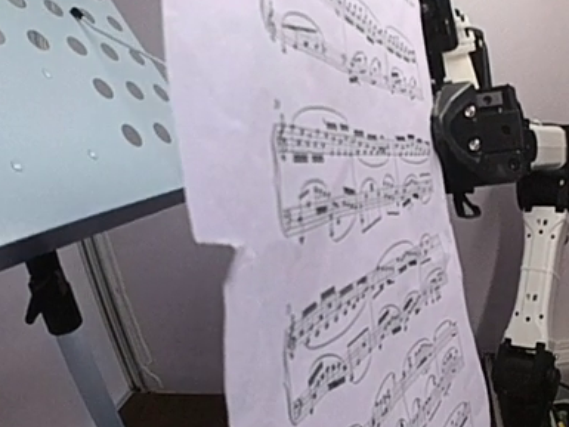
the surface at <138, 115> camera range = 0.344 meters
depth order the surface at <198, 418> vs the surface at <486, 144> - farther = The surface at <198, 418>
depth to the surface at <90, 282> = 0.971 meters
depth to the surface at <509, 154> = 0.292 meters
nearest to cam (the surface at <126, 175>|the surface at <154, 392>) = The surface at <126, 175>
